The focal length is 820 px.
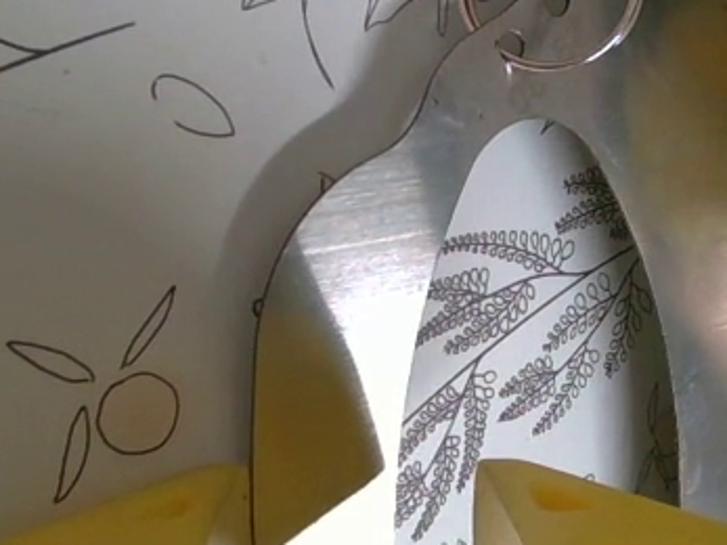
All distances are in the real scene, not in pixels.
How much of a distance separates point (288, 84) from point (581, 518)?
0.057 meters

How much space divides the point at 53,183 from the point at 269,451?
0.040 meters

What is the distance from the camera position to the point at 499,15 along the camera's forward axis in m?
0.115

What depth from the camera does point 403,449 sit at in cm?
11.3

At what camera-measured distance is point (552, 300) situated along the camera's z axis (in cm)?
12.8

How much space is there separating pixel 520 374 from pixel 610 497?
0.045 metres

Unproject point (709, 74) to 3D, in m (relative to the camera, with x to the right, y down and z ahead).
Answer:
(0.057, -0.032, 0.131)

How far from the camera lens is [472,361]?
119 millimetres

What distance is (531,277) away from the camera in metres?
0.124

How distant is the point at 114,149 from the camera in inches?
3.35

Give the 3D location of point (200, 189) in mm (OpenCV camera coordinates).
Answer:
(-18, -9, 91)

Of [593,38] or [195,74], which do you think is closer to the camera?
[195,74]

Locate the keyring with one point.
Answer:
[721,237]

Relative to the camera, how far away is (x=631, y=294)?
0.139 meters

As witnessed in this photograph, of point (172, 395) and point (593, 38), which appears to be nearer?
point (172, 395)

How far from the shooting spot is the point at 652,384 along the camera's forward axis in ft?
0.474
